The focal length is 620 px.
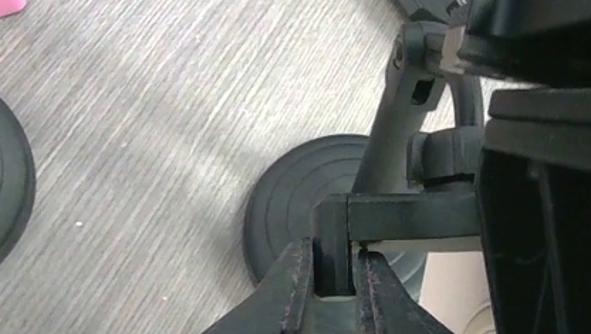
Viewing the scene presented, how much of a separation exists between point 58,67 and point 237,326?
25.7cm

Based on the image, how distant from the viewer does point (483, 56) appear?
92 millimetres

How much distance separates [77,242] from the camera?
29.4cm

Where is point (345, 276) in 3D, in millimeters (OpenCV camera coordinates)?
(11, 24, 135)

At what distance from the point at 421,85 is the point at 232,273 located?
164mm

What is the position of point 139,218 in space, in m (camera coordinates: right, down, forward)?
(-0.075, 0.025, 0.306)

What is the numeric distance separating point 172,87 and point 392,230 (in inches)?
8.63

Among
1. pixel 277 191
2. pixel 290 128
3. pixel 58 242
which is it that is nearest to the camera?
pixel 58 242

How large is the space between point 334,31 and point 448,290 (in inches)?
6.60

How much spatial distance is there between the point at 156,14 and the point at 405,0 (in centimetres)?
14.8

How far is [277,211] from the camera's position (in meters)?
0.319

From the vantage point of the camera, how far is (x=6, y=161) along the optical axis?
27.9cm

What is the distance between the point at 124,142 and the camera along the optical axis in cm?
31.4

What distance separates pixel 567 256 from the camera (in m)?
0.087

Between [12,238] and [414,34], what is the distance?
20.3 cm

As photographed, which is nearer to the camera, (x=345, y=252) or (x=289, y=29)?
(x=345, y=252)

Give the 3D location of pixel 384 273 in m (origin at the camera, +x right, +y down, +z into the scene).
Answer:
(0.017, 0.021, 0.119)

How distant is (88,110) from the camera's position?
314 millimetres

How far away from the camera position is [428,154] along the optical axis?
14.9cm

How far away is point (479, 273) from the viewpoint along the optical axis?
357mm

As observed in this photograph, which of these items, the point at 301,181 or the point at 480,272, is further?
the point at 480,272

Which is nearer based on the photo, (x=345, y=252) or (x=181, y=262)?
(x=345, y=252)

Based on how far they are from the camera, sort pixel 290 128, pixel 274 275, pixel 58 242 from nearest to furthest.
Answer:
1. pixel 274 275
2. pixel 58 242
3. pixel 290 128
